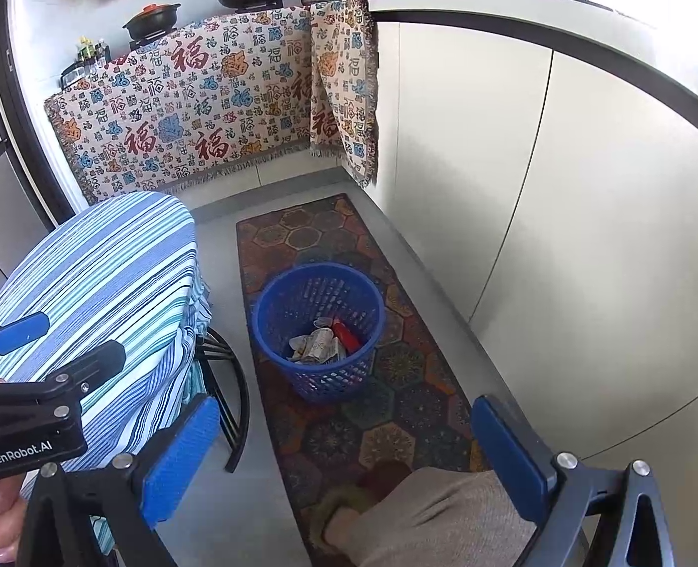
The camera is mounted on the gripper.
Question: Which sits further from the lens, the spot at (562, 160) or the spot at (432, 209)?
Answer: spot at (432, 209)

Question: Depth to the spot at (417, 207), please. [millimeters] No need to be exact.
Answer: 766

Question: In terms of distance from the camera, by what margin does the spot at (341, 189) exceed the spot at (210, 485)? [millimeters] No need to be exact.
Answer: 753

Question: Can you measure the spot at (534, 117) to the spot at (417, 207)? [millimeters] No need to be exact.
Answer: 444

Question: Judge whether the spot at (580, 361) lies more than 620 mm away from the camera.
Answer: no

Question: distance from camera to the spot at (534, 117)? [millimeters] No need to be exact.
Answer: 333

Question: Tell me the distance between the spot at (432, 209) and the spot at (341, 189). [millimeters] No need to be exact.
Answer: 677

